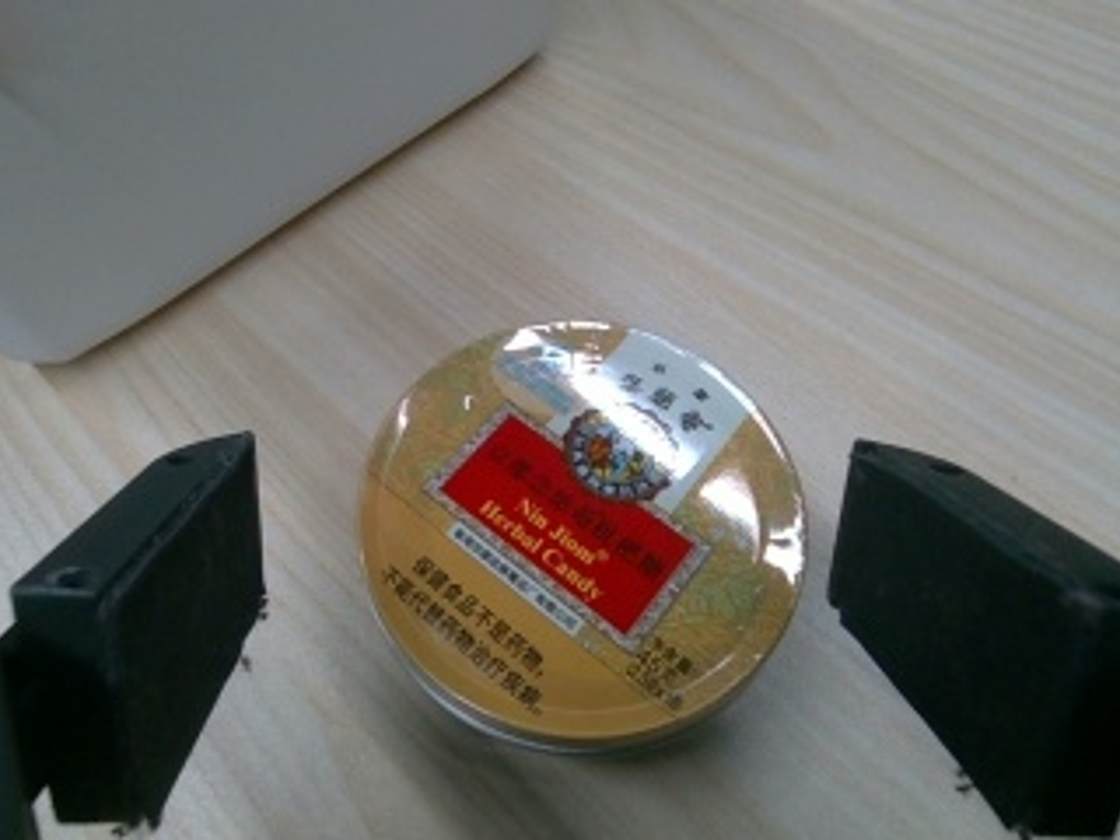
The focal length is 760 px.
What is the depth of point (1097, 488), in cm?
14.0
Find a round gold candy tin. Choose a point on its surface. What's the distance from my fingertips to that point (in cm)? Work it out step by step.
Where the fingertips would meet: at (531, 478), depth ≈ 11.2 cm
Round gold candy tin: at (582, 498), depth ≈ 11.6 cm
Ahead = object depth − fingertip depth = 11.6 − 11.2 = 0.4 cm
Right of the fingertips ≈ 0.8 cm
Down from the fingertips ≈ 0.3 cm
Distance = √(ahead² + right² + down²) = √(0.4² + 0.8² + 0.3²) = 0.9 cm
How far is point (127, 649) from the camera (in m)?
0.064
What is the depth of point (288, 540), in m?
0.143
